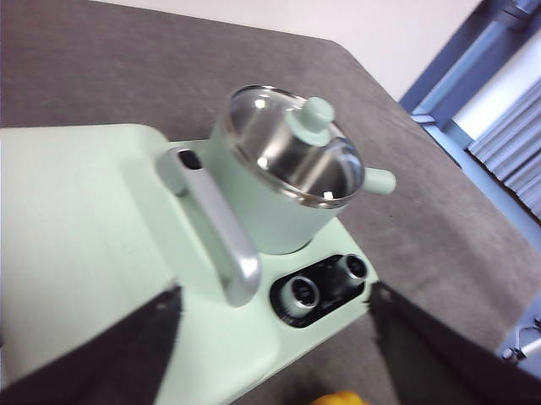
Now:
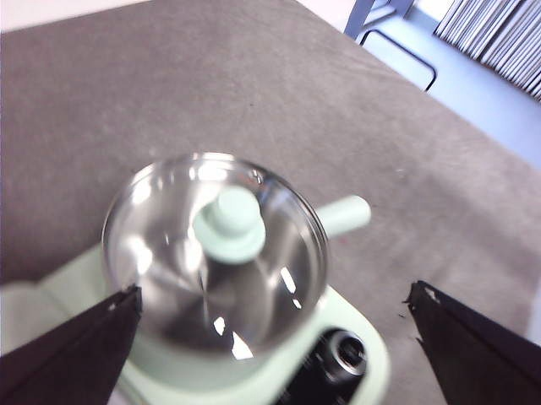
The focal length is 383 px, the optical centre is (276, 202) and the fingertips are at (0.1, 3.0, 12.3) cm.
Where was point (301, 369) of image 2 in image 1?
[315, 266]
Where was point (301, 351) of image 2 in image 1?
[317, 256]
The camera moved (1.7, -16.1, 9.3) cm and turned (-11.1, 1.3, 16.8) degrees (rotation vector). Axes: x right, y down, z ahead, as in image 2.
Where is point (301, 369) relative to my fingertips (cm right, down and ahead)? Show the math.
In image 1: (315, 266)
Lens distortion: small
With the camera's turn undone = (315, 266) rotated by (11.1, -1.3, -16.8) degrees = (312, 180)
Parallax in y = 180 - 369 = -189 px
Pixels from centre = 180 - 202 = -22 px
Depth = (focal length * move down - pixels from centre * move ahead) / parallax = (383 * (-16.1) - (-22) * 9.3) / (-189) = (-6166.3 - (-204.6)) / (-189) = -5961.7 / (-189) = 31.5 cm
Right of the camera = (x - centre x) * depth / focal length = (301 - 276) * 31.5 / 383 = 2.1 cm
Down from the camera = (y - centre y) * depth / focal length = (369 - 202) * 31.5 / 383 = 13.7 cm
From the fingertips = (right, down, depth) - fingertips = (2.1, 13.7, 31.5) - (0.1, 3.0, 12.3) = (2.0, 10.7, 19.2) cm
Between the fingers? no
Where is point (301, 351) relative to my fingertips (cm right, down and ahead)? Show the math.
In image 1: (317, 256)
Lens distortion: small
With the camera's turn undone = (317, 256) rotated by (11.1, -1.3, -16.8) degrees = (311, 170)
Parallax in y = 170 - 351 = -181 px
Pixels from centre = 170 - 202 = -32 px
Depth = (focal length * move down - pixels from centre * move ahead) / parallax = (383 * (-16.1) - (-32) * 9.3) / (-181) = (-6166.3 - (-297.6)) / (-181) = -5868.7 / (-181) = 32.4 cm
Right of the camera = (x - centre x) * depth / focal length = (301 - 276) * 32.4 / 383 = 2.1 cm
Down from the camera = (y - centre y) * depth / focal length = (351 - 202) * 32.4 / 383 = 12.6 cm
From the fingertips = (right, down, depth) - fingertips = (2.1, 12.6, 32.4) - (0.1, 3.0, 12.3) = (2.0, 9.6, 20.1) cm
Between the fingers? no
